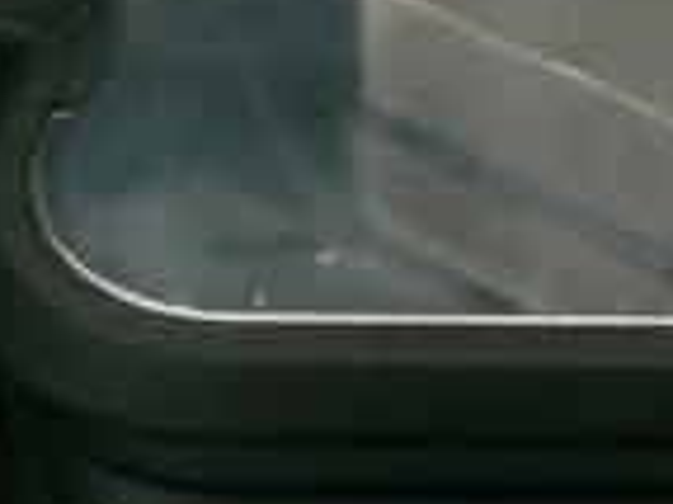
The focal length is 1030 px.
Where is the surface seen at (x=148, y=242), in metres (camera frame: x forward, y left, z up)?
(0.063, 0.011, 0.001)

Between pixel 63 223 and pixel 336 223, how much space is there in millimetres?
16

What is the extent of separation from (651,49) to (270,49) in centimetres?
2.7

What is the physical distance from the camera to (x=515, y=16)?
2.81 inches

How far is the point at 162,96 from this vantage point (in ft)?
0.232

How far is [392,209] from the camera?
0.063m

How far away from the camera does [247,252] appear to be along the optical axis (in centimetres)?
6.2

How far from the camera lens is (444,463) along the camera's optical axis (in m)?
0.058

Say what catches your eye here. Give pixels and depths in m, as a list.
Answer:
- black snap lid (642, 63): 0.067 m

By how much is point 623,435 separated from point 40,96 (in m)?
0.044

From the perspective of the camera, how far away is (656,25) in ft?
0.226

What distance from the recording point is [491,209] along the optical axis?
0.062m

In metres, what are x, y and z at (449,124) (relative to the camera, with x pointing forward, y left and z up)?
(0.066, -0.008, 0.008)

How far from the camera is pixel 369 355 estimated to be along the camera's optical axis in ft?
0.184
